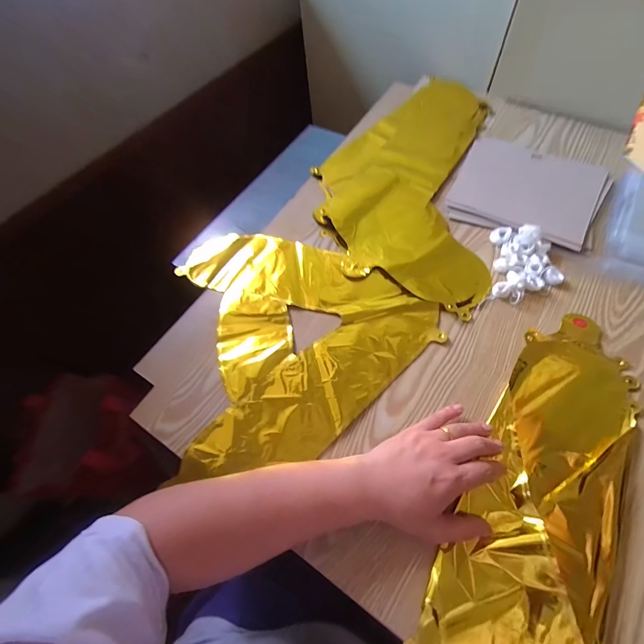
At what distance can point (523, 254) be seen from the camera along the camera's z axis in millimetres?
460

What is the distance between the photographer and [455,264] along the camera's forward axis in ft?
1.523

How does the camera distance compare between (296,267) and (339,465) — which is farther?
(296,267)

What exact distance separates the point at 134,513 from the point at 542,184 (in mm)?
667

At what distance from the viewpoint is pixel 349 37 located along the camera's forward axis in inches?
34.23

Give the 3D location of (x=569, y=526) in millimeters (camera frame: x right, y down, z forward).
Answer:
(227, 188, 311)

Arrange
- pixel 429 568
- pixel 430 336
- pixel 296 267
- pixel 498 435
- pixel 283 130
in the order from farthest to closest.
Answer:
pixel 283 130, pixel 296 267, pixel 430 336, pixel 498 435, pixel 429 568

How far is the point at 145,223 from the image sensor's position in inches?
32.79

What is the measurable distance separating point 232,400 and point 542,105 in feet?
2.450

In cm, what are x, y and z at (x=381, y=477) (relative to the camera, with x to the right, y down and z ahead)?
(5.4, 14.1, 30.7)

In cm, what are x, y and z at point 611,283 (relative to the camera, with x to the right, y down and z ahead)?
(37.6, -5.0, 44.0)

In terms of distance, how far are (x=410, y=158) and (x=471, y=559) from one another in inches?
21.88

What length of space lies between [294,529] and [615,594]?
0.280m

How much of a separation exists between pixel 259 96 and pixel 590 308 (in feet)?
3.583

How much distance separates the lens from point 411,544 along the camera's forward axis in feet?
1.041

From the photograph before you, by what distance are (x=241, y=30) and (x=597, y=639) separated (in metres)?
1.327

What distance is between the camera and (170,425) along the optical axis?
1.290 feet

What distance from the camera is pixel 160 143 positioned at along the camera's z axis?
818 millimetres

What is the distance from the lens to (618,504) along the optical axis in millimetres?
319

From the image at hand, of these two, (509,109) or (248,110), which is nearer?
(509,109)

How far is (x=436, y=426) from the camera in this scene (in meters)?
0.344

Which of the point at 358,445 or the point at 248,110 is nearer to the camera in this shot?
the point at 358,445

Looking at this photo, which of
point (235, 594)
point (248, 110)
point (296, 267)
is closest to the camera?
point (296, 267)
